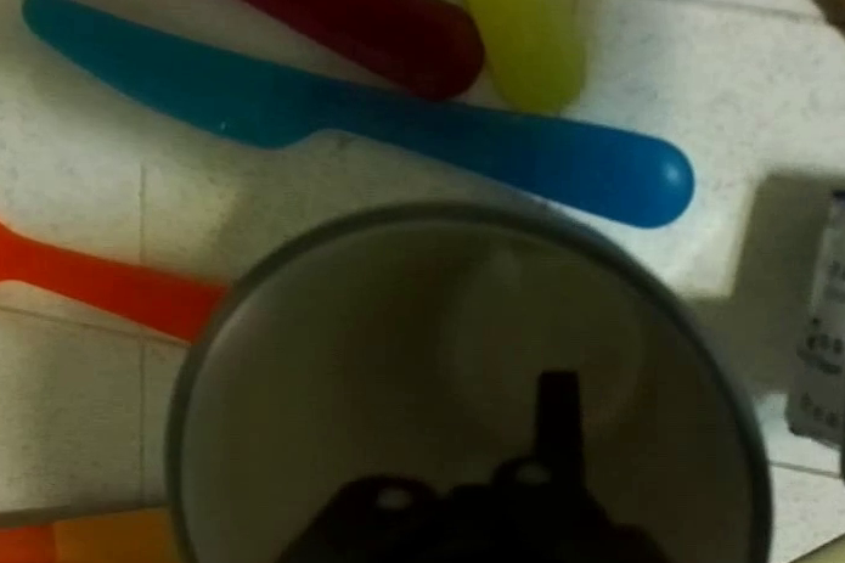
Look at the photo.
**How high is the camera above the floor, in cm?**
About 22cm

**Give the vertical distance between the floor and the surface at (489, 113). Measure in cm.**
About 0cm

